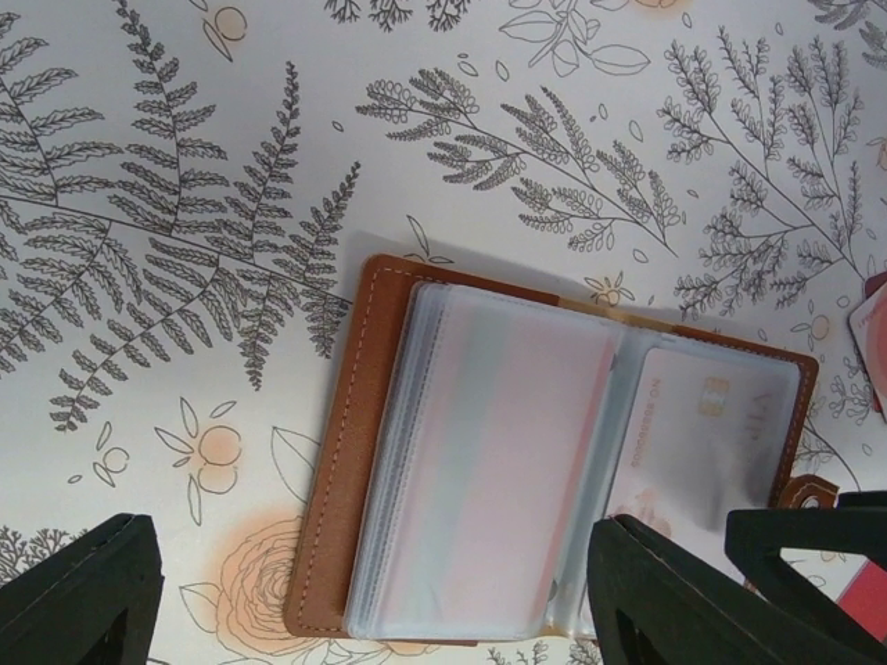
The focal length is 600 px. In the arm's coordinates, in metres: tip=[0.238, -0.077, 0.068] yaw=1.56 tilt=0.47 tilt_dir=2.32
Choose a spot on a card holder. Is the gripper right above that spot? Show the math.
Card holder: pixel (487, 423)
Where the gripper would land: (292, 437)
Offset right in the image ≈ 0.048 m
Offset up in the image ≈ 0.003 m
Image right, in the arm's axes = (cos(yaw), sin(yaw)) = (cos(1.56), sin(1.56)) = (0.011, 1.000)
Image up, in the arm's axes = (-sin(yaw), cos(yaw)) = (-1.000, 0.011)
Move = offset right * image right + offset up * image up = 0.048 * (0.011, 1.000) + 0.003 * (-1.000, 0.011) = (-0.002, 0.048) m
New position = tip + move = (0.238, -0.077) + (-0.002, 0.048) = (0.236, -0.029) m
Length of the move = sqrt((-0.002)^2 + 0.048^2) = 0.048 m
Lined up (within 0.02 m)? 0.048 >= 0.02, so no
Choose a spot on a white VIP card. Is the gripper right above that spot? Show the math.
White VIP card: pixel (711, 408)
Where the gripper would land: (292, 437)
Offset right in the image ≈ 0.125 m
Offset up in the image ≈ -0.002 m
Image right, in the arm's axes = (cos(yaw), sin(yaw)) = (cos(1.56), sin(1.56)) = (0.011, 1.000)
Image up, in the arm's axes = (-sin(yaw), cos(yaw)) = (-1.000, 0.011)
Move = offset right * image right + offset up * image up = 0.125 * (0.011, 1.000) + (-0.002) * (-1.000, 0.011) = (0.003, 0.125) m
New position = tip + move = (0.238, -0.077) + (0.003, 0.125) = (0.241, 0.048) m
Length of the move = sqrt(0.003^2 + 0.125^2) = 0.125 m
Lined up (within 0.02 m)? 0.125 >= 0.02, so no
